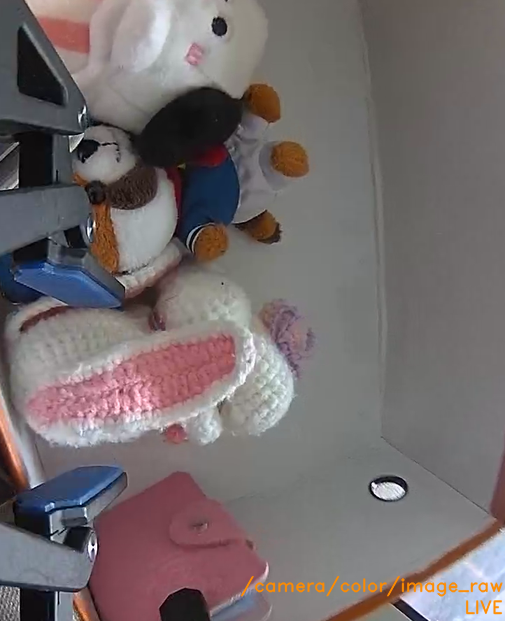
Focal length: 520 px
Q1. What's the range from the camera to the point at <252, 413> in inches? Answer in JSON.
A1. {"result_in": 7.3}

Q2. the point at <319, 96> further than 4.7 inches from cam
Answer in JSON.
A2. {"result": true}

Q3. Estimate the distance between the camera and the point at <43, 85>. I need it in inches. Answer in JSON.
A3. {"result_in": 3.3}

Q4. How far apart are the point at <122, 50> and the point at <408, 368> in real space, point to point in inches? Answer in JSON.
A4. {"result_in": 8.4}

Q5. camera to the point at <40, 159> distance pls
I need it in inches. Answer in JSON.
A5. {"result_in": 3.5}

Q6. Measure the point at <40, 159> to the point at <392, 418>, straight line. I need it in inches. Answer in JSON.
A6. {"result_in": 10.1}

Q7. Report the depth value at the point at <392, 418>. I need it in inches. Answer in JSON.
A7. {"result_in": 11.6}

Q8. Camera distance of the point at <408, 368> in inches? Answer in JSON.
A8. {"result_in": 10.9}

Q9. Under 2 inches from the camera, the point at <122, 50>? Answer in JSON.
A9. {"result": false}

